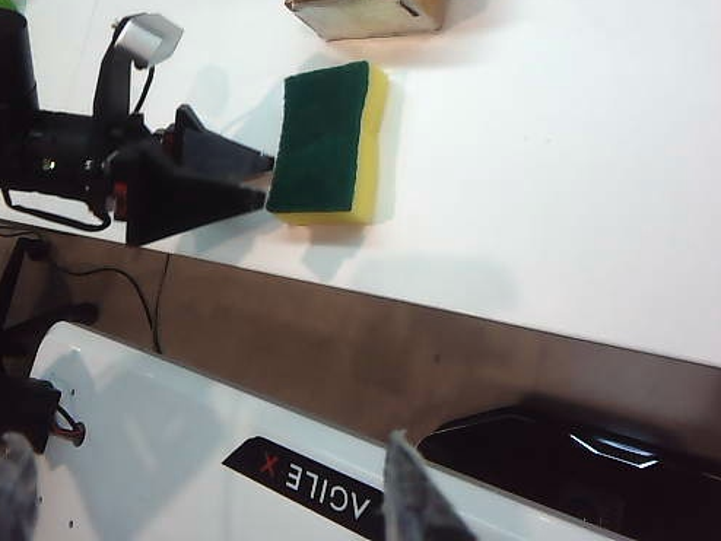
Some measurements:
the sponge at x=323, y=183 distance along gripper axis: 30 cm
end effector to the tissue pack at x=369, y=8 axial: 36 cm
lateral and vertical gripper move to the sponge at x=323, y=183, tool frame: right 3 cm / down 14 cm
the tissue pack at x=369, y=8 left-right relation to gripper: right
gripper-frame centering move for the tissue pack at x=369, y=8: right 6 cm / down 4 cm
